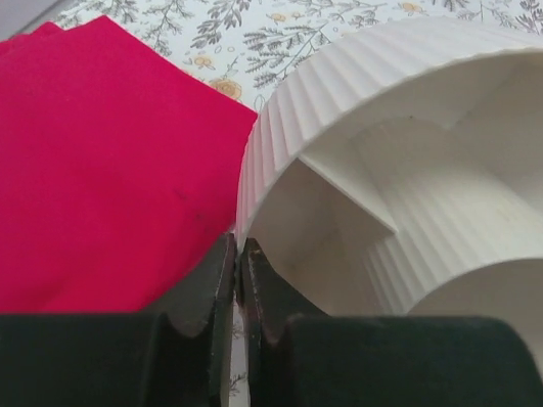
From the camera's viewpoint, the farther of the surface at x=441, y=120 and the surface at x=95, y=115 is the surface at x=95, y=115.
The direct distance between the surface at x=259, y=163 and the surface at x=95, y=115 works out to 18.1 cm.
Relative to the surface at x=367, y=183, the surface at x=32, y=79 is further back by 12.4 cm.
Of the surface at x=454, y=96 and the surface at x=18, y=96, the more distant from the viewpoint is the surface at x=18, y=96.
From where the picture was taken, the surface at x=259, y=163 is about 12.7 cm away.
The distance of the surface at x=32, y=79 from the surface at x=441, y=120 is about 26.4 cm.
